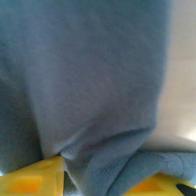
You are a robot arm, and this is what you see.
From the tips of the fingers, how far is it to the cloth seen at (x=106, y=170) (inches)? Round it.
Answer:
1 inch.
